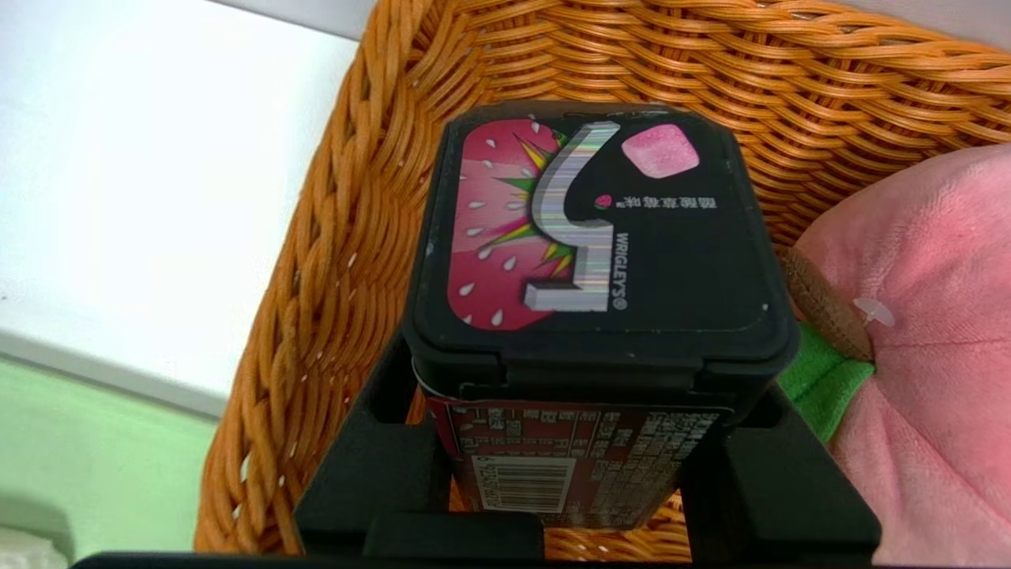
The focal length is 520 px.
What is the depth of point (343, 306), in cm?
13.9
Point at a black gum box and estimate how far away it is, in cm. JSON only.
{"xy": [602, 326], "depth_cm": 6.8}
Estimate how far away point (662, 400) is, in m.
0.07
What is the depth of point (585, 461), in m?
0.09
